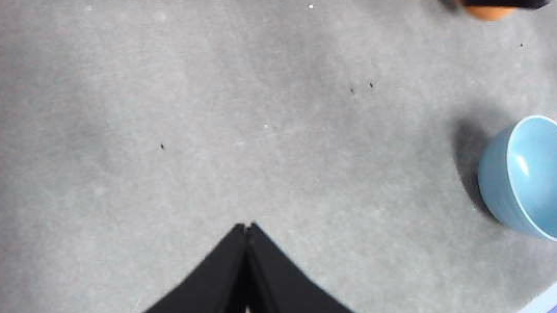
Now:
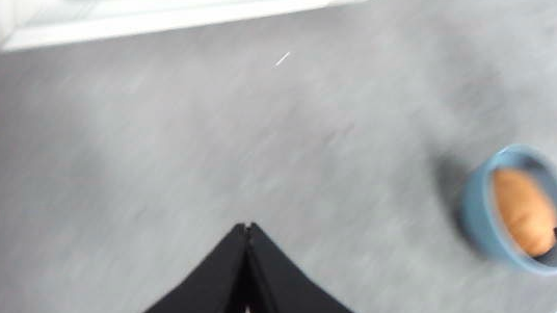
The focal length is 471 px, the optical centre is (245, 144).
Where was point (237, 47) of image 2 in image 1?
out of view
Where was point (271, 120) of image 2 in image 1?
[296, 66]
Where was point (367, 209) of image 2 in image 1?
[384, 164]
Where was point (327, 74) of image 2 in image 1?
[356, 25]
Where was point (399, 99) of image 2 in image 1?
[425, 58]
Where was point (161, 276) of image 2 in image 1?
[179, 209]
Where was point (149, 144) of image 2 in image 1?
[173, 78]
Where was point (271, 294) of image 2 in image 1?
on the gripper
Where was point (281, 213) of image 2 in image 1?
[299, 160]
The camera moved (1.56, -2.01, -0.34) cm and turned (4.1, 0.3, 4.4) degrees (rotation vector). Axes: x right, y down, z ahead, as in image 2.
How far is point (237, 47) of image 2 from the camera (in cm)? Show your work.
Same point in image 1: out of view, so can't triangulate
Depth ≈ 44.3 cm
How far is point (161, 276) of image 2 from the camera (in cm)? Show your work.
Same point in image 1: (179, 209)
Lens distortion: small
With the camera's turn undone = (179, 209) rotated by (-4.1, -0.3, -4.4) degrees = (182, 249)
Shift in y = 249 - 276 = -27 px
Pixels from centre = 249 - 144 = 105 px
Depth = (focal length · move down - pixels from centre · move ahead) / shift = (471 · (-2.01) - 105 · (-0.34)) / (-27) = (-946.71 - (-35.7)) / (-27) = -911.01 / (-27) = 33.7 cm
